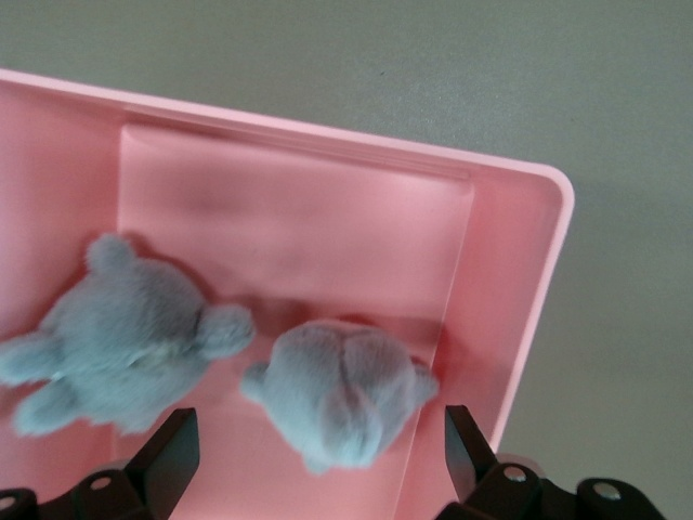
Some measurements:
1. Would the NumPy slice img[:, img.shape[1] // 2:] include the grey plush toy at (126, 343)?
no
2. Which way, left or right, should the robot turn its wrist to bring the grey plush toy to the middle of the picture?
left
